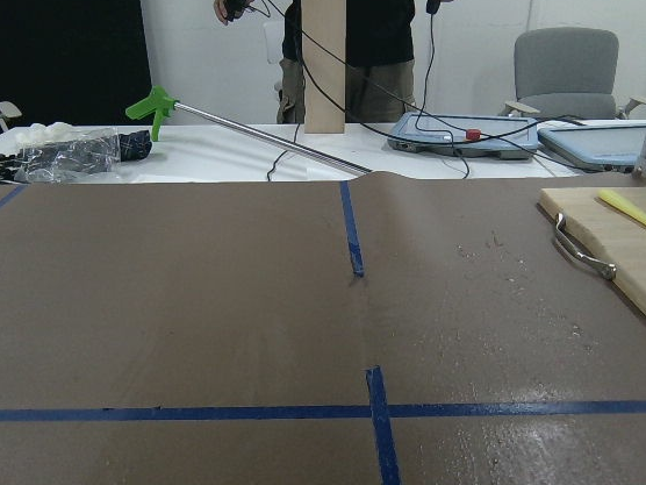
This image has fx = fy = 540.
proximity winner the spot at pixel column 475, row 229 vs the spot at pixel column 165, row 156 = spot at pixel column 475, row 229
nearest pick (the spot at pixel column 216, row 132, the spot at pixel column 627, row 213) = spot at pixel column 627, row 213
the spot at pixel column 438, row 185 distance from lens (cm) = 66.0
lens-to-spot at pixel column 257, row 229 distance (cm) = 55.3
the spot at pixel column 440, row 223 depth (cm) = 56.2
